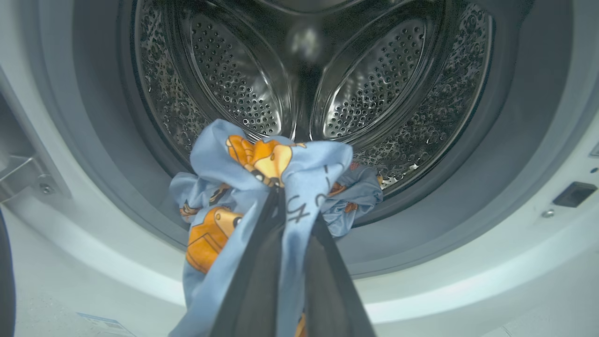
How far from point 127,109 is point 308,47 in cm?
35.8

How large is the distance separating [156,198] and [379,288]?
25.3cm

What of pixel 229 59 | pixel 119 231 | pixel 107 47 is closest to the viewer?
pixel 107 47

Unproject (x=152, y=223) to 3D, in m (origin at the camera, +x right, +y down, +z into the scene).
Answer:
(-0.129, 0.054, 0.201)

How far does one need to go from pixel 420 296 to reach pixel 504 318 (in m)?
0.111

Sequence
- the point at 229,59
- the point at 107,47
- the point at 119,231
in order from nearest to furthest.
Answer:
the point at 107,47, the point at 119,231, the point at 229,59

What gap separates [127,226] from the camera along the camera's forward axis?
206 millimetres

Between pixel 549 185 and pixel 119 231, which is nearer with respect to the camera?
pixel 549 185

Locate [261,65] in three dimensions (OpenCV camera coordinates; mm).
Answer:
(-74, -200, 465)

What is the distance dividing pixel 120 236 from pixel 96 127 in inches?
4.84

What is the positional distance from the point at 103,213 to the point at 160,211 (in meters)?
0.049

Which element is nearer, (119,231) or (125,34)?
(125,34)

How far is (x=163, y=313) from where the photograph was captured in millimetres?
294

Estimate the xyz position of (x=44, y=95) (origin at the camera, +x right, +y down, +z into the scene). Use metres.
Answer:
(-0.149, -0.040, 0.126)

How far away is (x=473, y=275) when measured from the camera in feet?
0.745

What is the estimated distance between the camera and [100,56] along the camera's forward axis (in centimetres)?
13.7

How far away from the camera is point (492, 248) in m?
0.201

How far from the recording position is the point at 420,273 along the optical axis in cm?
23.6

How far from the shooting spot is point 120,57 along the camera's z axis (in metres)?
0.157

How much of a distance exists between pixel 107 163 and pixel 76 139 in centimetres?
2.4

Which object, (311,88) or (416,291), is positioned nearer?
(416,291)

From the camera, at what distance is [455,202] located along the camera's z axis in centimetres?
19.6

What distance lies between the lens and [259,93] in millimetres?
493
